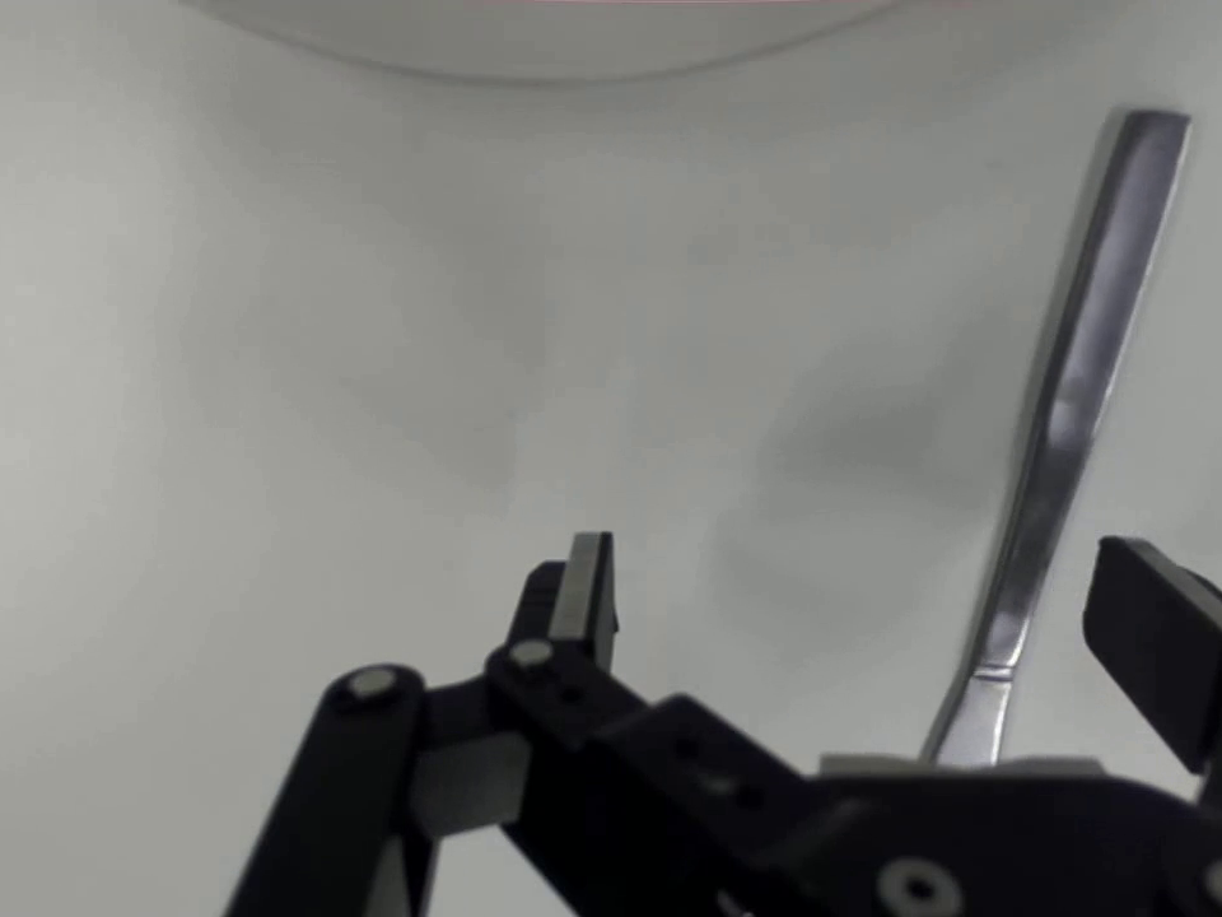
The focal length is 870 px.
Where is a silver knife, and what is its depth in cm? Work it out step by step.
Pixel: (1077, 420)
Opposite edges: (1029, 429), (1089, 448)
Size in pixels = sqrt((1089 - 1029)**2 + (448 - 429)**2) = 63 px
True size ~ 1.2 cm
Depth = focal length * true size / size in pixels = 870 * 1.2 / 63 = 16.6 cm
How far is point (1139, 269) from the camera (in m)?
0.154
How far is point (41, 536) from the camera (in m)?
0.202
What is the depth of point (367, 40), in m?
0.129
